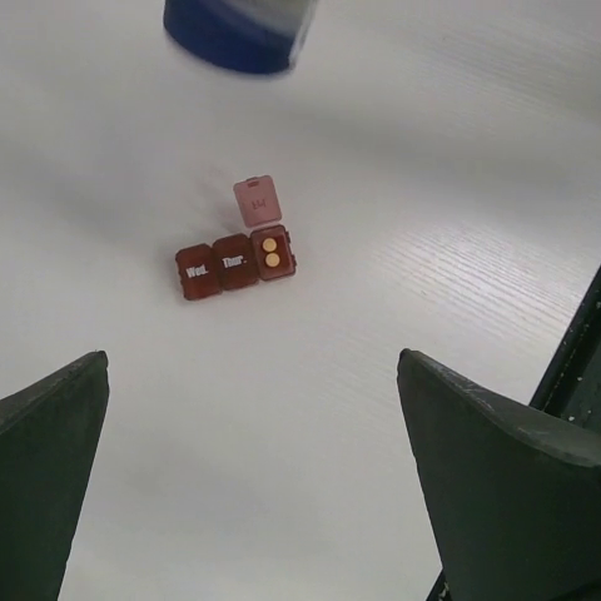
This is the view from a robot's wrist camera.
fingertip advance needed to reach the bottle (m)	0.088
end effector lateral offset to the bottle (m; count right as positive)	-0.002
